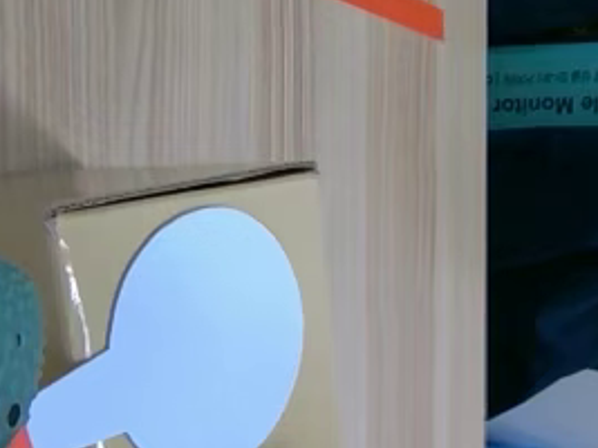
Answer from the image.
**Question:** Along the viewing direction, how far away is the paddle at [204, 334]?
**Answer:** ~23.8 centimeters

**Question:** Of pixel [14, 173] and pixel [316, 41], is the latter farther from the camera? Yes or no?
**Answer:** Yes

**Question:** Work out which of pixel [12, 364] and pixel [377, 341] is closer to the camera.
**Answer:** Pixel [12, 364]

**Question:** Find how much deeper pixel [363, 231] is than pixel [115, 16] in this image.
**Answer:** ~12.7 centimeters

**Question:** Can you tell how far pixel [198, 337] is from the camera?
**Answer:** ~23.7 centimeters

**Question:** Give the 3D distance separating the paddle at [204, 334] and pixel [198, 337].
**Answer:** ~0.2 centimeters

